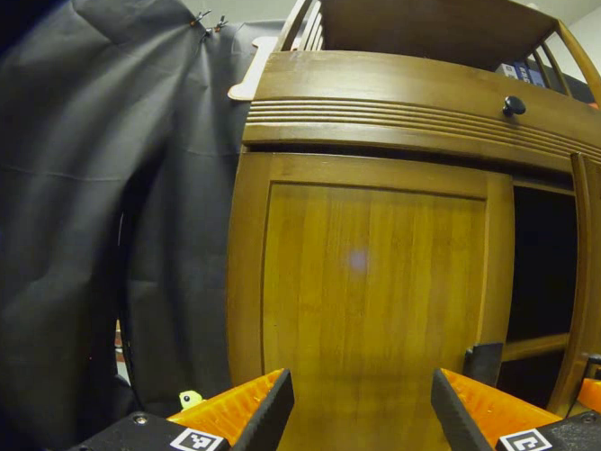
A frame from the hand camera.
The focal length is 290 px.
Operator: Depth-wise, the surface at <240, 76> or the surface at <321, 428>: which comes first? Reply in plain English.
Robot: The surface at <321, 428> is the nearer one.
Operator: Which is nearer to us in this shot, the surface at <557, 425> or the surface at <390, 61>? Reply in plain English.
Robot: The surface at <557, 425> is the nearer one.
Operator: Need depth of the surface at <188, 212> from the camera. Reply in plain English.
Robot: The depth is 588 millimetres.
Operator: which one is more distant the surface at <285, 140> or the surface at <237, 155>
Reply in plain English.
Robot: The surface at <237, 155> is further.
